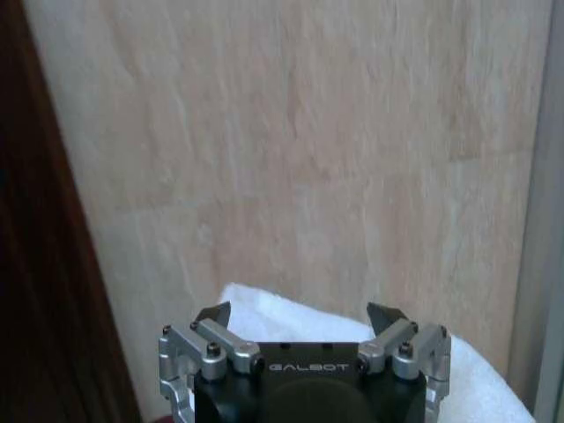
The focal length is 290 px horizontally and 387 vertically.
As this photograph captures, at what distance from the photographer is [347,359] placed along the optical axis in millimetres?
130

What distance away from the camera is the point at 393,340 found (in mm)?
139

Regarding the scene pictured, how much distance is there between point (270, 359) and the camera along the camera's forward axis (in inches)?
5.17

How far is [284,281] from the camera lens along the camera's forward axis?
399 millimetres

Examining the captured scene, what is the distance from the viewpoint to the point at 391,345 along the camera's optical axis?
0.447 ft

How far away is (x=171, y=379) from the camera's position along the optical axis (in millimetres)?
148

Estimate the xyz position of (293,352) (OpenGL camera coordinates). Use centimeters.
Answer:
(0.4, -4.8, -13.5)

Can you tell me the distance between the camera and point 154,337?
420 millimetres

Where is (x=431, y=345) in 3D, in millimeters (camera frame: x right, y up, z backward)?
(72, -47, -141)

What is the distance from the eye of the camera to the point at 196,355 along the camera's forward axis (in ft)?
0.42

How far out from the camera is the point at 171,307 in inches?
16.06

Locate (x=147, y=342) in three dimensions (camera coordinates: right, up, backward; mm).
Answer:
(-203, -138, -421)
